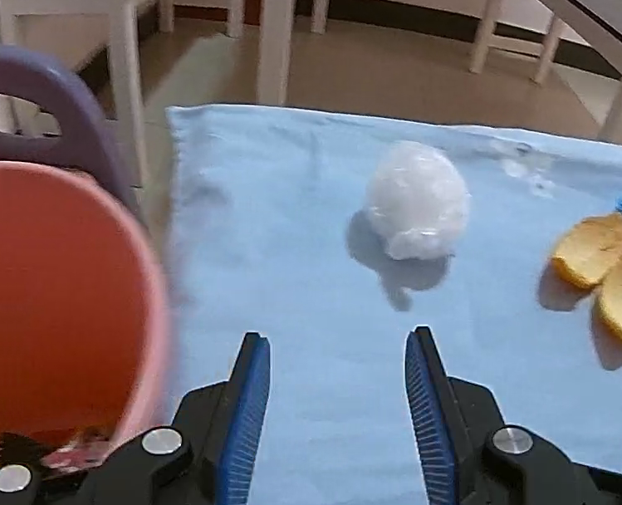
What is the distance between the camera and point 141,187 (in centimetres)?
101.5

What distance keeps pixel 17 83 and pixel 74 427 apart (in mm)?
469

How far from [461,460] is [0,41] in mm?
1067

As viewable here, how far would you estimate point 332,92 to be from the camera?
141.0cm

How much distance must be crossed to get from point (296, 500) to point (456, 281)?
14.7cm

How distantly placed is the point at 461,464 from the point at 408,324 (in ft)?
0.567

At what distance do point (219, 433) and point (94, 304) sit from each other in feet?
0.675

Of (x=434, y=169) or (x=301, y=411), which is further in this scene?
(x=434, y=169)

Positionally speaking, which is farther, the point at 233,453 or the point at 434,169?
the point at 434,169

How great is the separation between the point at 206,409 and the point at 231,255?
0.164 meters

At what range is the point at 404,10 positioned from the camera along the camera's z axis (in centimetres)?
174.7

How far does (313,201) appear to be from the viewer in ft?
0.967

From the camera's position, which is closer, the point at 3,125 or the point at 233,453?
the point at 233,453

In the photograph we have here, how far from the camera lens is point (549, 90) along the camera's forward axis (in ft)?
5.288

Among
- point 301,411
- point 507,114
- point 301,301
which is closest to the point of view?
point 301,411

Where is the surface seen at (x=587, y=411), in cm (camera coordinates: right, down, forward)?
(13.3, 8.0, 21.6)

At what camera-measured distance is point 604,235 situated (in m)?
0.279

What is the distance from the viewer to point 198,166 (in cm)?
30.3

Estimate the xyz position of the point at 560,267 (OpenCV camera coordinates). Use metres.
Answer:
(0.140, 0.010, 0.264)

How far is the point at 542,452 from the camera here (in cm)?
7.4

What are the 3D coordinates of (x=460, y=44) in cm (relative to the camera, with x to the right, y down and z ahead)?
(56.5, -78.5, 177.2)

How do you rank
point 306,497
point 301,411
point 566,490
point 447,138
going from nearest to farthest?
point 566,490, point 306,497, point 301,411, point 447,138

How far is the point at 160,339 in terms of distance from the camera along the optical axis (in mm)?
182
